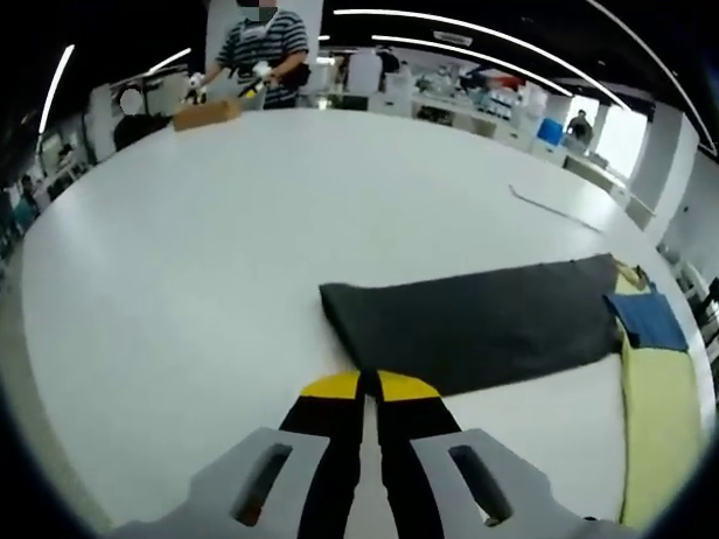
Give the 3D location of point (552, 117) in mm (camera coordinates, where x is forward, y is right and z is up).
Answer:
(3259, 4032, 3229)

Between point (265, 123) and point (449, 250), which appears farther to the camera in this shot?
point (265, 123)

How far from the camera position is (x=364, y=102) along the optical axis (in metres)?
1.930

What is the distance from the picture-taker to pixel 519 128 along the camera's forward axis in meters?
1.689

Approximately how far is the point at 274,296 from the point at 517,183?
0.516 m

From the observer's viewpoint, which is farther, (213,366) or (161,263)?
(161,263)

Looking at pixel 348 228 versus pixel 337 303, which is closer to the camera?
pixel 337 303

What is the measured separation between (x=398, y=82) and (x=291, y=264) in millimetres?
2289

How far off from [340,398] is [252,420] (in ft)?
0.243

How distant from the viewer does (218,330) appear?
161mm

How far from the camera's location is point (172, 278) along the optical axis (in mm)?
195

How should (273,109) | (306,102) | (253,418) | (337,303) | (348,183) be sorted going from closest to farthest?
(253,418)
(337,303)
(348,183)
(273,109)
(306,102)

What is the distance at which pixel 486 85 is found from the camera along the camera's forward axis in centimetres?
385.0

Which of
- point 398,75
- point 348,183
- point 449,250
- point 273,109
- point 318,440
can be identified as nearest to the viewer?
point 318,440

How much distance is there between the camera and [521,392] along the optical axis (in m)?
0.134

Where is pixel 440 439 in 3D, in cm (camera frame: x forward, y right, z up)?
(6.0, 2.4, -5.2)

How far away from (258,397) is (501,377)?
161 mm

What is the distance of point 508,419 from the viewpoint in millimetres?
120

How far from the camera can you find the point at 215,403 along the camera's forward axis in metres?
0.121

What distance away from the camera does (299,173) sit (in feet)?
1.260

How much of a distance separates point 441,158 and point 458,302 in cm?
41.8

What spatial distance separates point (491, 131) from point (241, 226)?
241.9cm

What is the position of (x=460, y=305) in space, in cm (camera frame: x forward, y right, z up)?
(17.9, 7.8, -2.8)
